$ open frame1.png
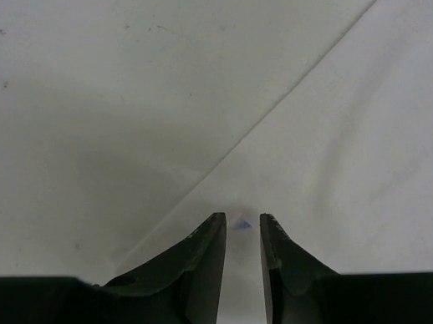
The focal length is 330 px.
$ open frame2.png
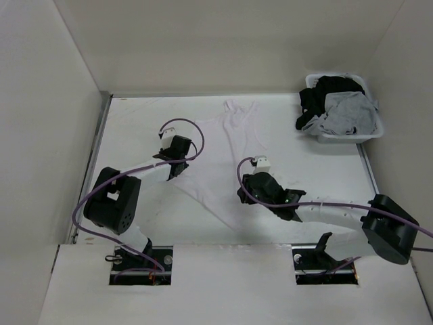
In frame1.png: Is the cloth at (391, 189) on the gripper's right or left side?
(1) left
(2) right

(2) right

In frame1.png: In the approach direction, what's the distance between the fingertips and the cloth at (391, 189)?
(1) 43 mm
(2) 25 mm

(2) 25 mm

